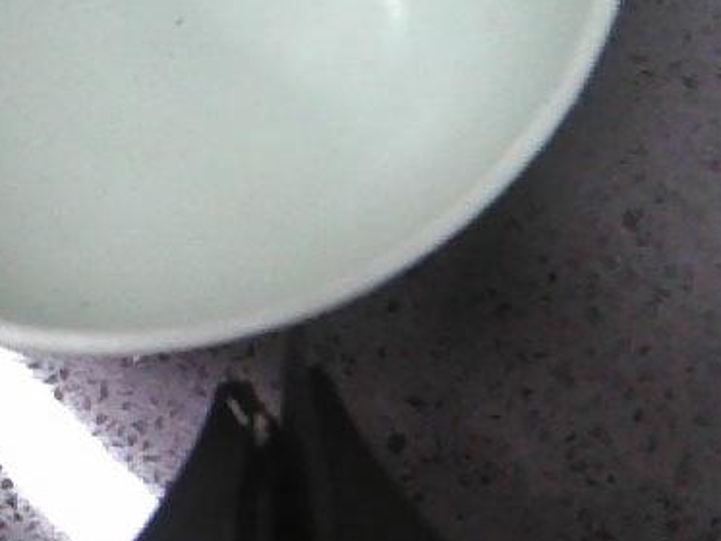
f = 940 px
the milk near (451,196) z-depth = Not in frame
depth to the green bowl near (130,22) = 7 inches
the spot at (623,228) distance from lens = 7 inches
